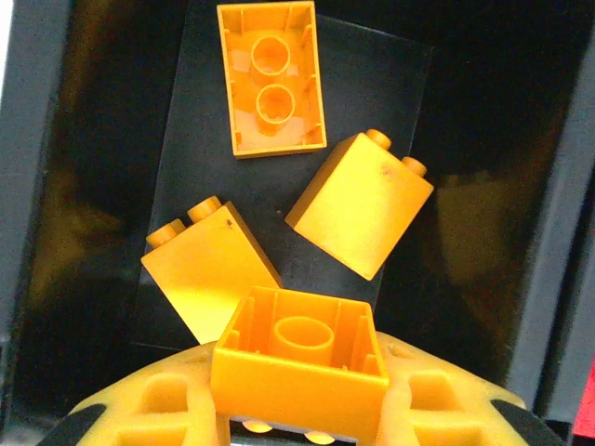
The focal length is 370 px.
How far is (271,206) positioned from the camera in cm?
14.6

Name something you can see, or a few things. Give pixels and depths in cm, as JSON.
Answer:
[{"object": "yellow brick", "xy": [298, 353], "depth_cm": 7.0}]

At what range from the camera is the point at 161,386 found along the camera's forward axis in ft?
0.223

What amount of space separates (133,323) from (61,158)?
0.302ft

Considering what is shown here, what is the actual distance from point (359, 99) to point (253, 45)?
0.049 metres

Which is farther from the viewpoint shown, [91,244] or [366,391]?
[91,244]

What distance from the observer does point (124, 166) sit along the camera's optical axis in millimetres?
106

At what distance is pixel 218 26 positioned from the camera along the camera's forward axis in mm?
137

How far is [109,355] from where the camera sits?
0.126 metres

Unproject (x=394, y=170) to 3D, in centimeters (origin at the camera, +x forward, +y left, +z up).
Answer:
(11.8, -3.3, 1.7)

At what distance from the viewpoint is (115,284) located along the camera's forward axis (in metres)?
0.118

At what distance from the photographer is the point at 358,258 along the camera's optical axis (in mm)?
120

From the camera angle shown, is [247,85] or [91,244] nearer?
[91,244]

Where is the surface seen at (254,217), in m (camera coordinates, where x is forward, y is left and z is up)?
(0.146, 0.015, 0.003)

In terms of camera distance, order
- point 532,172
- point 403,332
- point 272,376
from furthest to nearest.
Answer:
point 403,332 → point 532,172 → point 272,376

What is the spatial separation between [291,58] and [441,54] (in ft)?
0.194

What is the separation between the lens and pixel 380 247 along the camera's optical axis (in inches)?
4.74

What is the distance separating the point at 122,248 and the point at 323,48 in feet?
0.345
